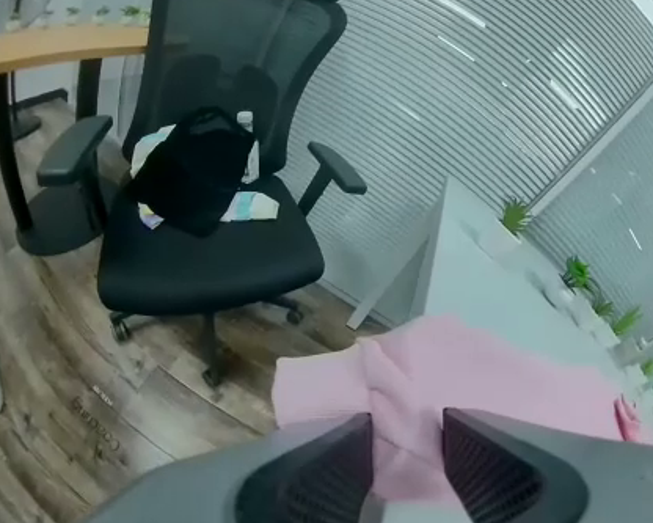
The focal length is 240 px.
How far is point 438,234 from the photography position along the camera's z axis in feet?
0.818

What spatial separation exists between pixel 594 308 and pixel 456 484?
1.618 feet

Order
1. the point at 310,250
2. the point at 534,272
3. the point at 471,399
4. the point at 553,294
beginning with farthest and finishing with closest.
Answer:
the point at 310,250
the point at 534,272
the point at 553,294
the point at 471,399

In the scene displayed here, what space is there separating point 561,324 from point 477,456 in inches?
14.24

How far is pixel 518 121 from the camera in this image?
514 mm

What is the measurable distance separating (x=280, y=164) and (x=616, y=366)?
1.152 meters

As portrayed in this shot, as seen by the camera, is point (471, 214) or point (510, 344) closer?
point (510, 344)

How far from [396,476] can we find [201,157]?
2.294 feet

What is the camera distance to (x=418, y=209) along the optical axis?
2.602 feet

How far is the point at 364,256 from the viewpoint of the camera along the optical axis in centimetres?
97.6

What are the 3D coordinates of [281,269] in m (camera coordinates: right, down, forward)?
(-0.101, 0.017, 0.556)

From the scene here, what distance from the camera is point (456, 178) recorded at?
0.685 meters

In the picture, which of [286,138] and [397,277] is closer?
[286,138]

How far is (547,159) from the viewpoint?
1.673ft

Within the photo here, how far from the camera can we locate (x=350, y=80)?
0.701 metres

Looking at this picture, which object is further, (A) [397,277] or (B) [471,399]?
(A) [397,277]

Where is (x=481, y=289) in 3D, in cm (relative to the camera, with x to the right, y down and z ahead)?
(15.2, 2.5, 20.0)

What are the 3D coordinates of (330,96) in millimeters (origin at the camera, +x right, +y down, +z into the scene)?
(-16, -555, 754)

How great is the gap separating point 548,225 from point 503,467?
90.4 cm

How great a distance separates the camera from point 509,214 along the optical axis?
0.852 feet

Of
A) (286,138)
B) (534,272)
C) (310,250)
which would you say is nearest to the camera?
(534,272)

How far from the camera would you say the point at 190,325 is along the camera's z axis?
0.779 meters

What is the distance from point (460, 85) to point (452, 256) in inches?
26.27
